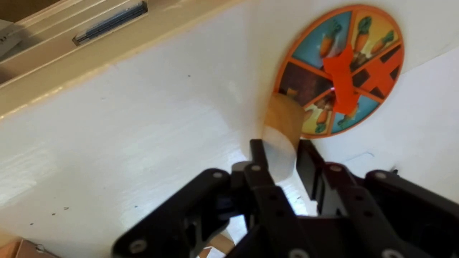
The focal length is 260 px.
Prompt: Imagine wiping the image blank with a sideways stroke beginning at the right border. Does the dial near (x=308, y=81) vanish ahead of the centre point?
Response: yes

Prompt: Rotate the picture 90 degrees anticlockwise: which edge, top or bottom, is the dial near (x=308, y=81) now closer to?
Response: top

